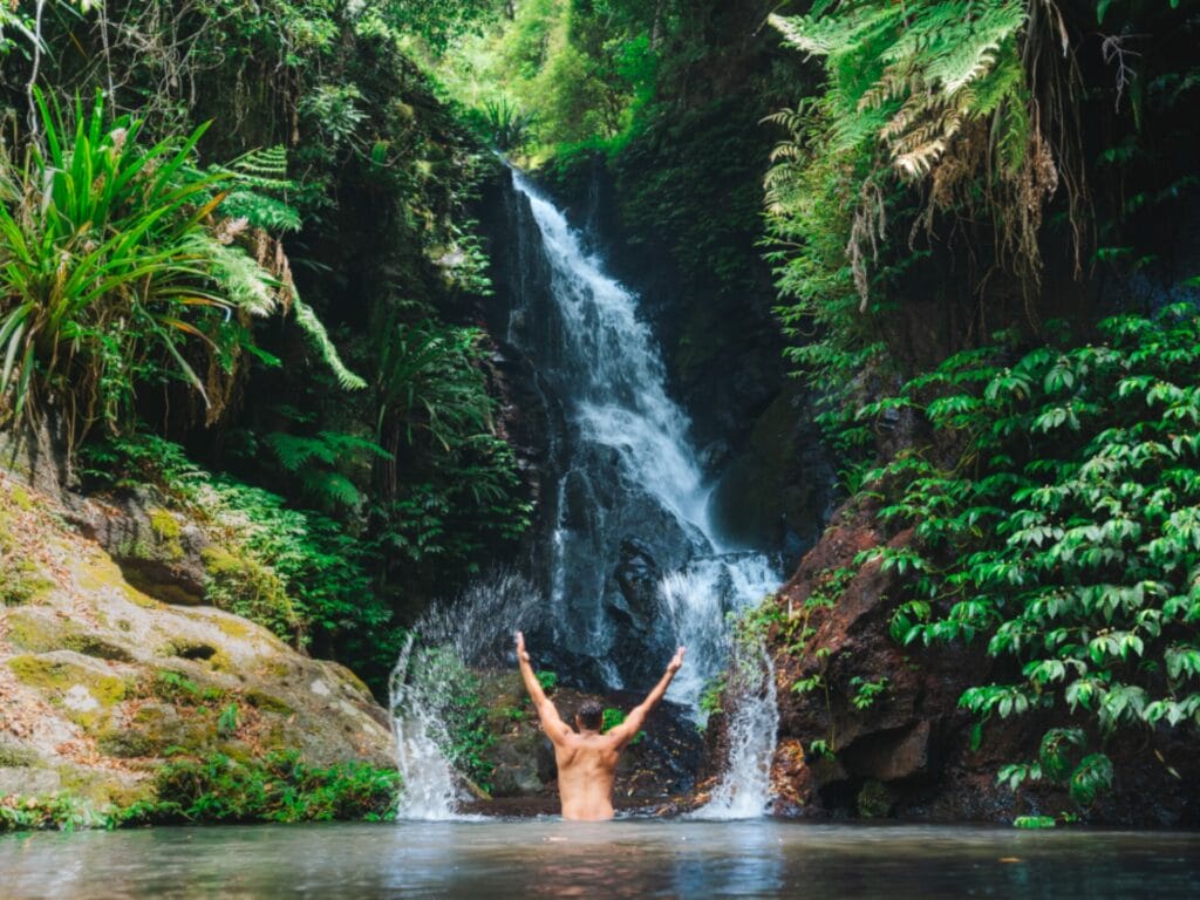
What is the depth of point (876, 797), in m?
7.051
